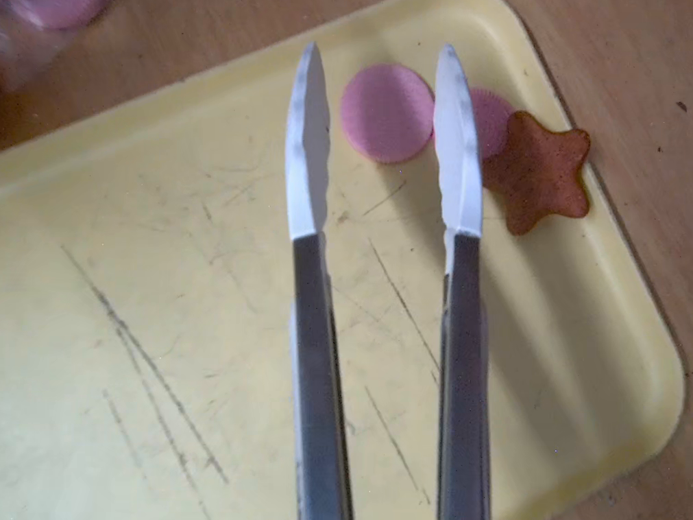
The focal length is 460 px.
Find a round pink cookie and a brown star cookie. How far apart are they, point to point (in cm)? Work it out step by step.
Round pink cookie: pixel (385, 95), depth ~ 21.2 cm
Brown star cookie: pixel (531, 174), depth ~ 20.4 cm
Gap across the image ~ 7.4 cm
Depth gap = 21.2 - 20.4 = 0.8 cm
Distance = sqrt(gap across the image**2 + depth gap**2) = sqrt(7.4**2 + 0.8**2) = 7.4 cm
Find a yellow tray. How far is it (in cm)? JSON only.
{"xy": [88, 480], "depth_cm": 18.5}
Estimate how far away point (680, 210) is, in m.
0.226
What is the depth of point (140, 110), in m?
0.198
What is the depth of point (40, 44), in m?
0.202
